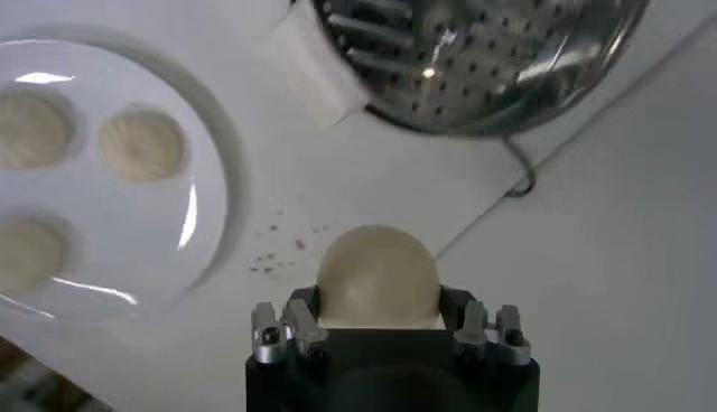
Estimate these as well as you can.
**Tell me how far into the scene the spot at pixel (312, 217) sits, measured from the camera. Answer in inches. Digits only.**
20.3

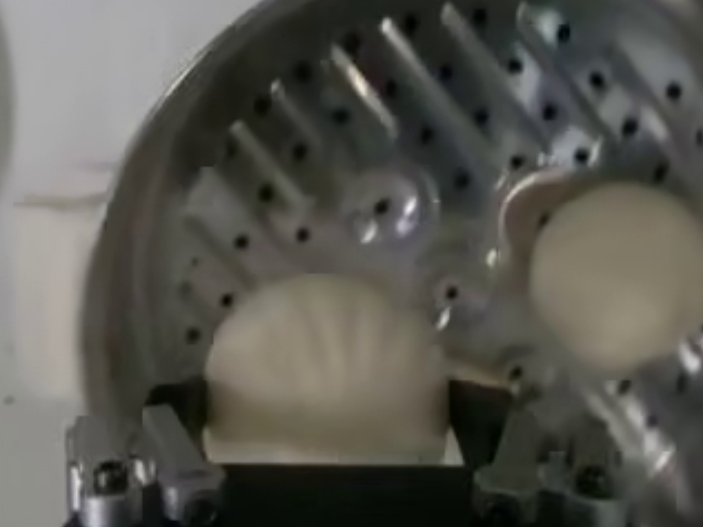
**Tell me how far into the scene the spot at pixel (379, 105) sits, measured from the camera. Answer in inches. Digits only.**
12.0

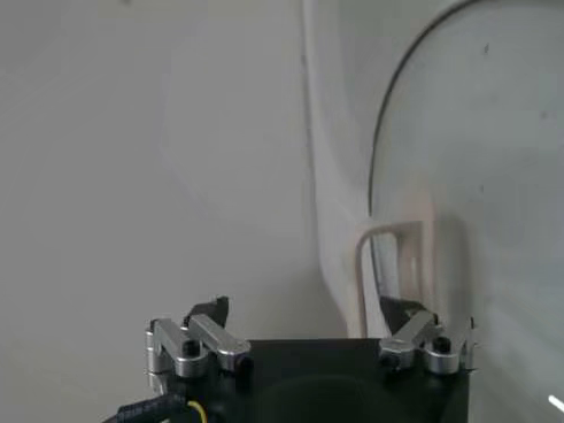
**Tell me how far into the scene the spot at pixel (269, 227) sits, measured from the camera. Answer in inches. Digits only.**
24.5

